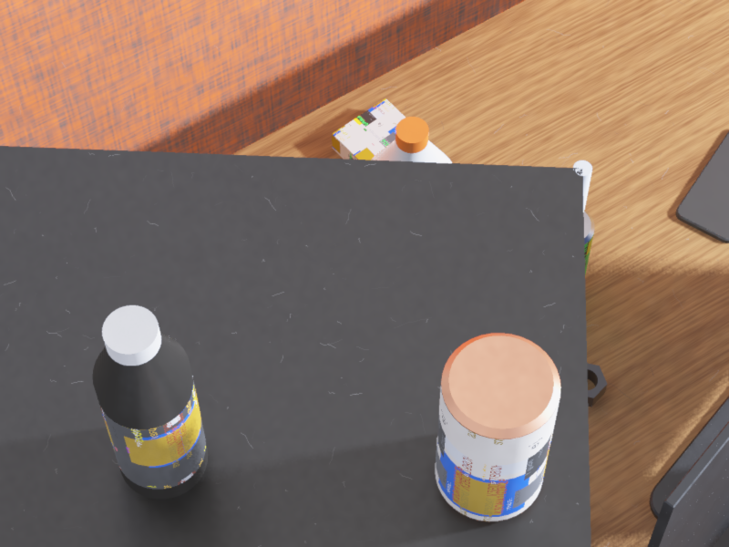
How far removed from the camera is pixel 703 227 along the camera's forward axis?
5.882ft

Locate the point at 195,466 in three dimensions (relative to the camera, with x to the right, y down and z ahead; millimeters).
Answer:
(-102, 116, 988)

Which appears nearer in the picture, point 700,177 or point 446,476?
point 446,476

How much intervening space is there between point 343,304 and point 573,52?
942 millimetres

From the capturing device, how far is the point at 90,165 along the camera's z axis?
1132 millimetres

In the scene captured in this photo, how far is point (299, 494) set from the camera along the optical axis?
1.002 meters

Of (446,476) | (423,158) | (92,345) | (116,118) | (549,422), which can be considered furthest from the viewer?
(116,118)

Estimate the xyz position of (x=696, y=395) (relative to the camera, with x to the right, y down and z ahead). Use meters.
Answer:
(0.343, 0.126, 1.694)

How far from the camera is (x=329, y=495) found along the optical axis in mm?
1001

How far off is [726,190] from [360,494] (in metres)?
0.939

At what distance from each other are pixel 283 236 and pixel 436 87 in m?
0.840

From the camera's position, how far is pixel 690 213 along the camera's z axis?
5.912 feet

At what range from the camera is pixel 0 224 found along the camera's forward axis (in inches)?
43.56

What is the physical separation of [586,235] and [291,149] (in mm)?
392

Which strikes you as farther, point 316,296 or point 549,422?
point 316,296

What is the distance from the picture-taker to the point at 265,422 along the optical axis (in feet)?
3.371

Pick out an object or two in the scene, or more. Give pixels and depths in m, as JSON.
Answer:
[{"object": "bottle", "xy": [149, 406], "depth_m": 0.902}]

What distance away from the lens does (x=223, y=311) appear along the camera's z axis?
1070 mm
